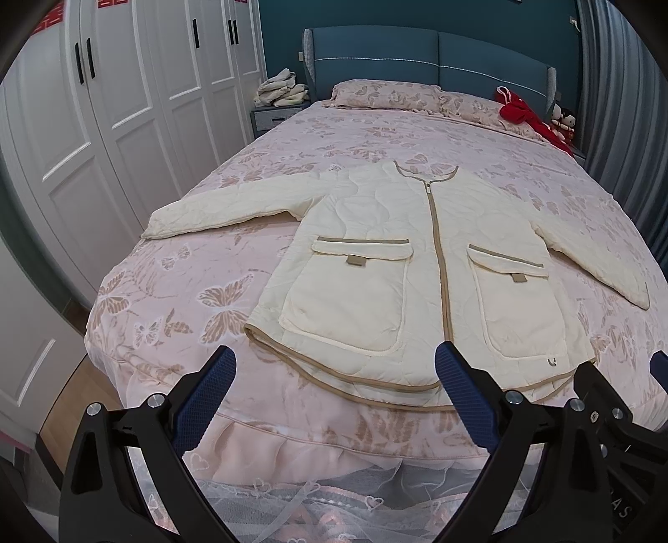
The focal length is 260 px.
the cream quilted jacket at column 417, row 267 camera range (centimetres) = 37.0
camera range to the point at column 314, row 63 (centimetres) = 142.3
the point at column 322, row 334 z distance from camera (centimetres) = 29.8
